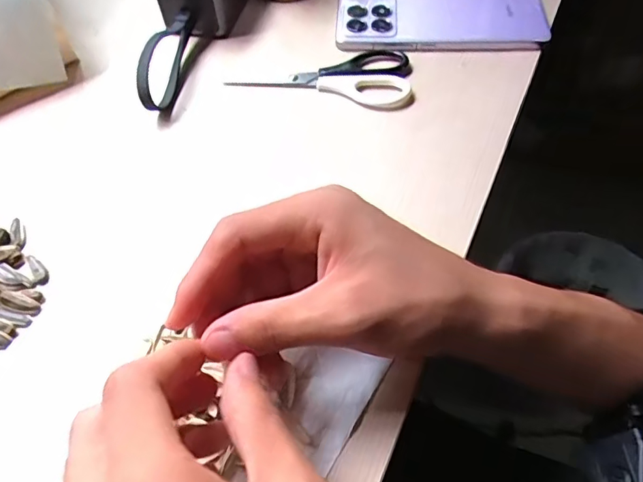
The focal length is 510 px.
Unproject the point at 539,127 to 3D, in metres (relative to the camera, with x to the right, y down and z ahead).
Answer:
(0.541, -0.282, 1.264)

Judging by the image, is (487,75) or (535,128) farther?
(535,128)

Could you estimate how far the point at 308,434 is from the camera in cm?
22.6

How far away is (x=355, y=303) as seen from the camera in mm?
191

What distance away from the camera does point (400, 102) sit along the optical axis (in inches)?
13.71

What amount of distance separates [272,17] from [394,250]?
0.929ft

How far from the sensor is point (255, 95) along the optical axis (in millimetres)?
364

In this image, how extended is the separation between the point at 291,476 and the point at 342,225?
93 mm

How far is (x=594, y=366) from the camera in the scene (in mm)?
227

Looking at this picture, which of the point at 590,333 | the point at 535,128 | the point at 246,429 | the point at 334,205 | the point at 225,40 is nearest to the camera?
the point at 246,429

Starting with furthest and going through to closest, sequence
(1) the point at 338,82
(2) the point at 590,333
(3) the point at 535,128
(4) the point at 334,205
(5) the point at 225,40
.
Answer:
(3) the point at 535,128, (5) the point at 225,40, (1) the point at 338,82, (2) the point at 590,333, (4) the point at 334,205

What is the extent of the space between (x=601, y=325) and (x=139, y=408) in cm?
19.5

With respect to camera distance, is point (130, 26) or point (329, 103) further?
point (130, 26)

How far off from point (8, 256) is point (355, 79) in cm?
24.4

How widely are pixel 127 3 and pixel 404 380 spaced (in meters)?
0.393

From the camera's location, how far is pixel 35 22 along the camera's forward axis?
34.8 centimetres

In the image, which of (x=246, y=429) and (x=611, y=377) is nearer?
(x=246, y=429)

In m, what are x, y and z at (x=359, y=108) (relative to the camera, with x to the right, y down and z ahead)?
(0.027, -0.091, 0.350)

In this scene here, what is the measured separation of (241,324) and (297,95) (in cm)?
21.5

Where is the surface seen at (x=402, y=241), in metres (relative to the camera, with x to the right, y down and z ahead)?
(0.034, 0.000, 0.211)

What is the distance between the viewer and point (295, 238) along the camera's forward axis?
0.208 metres

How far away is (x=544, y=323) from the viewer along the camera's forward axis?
214 mm

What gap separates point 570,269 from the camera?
85.2 cm
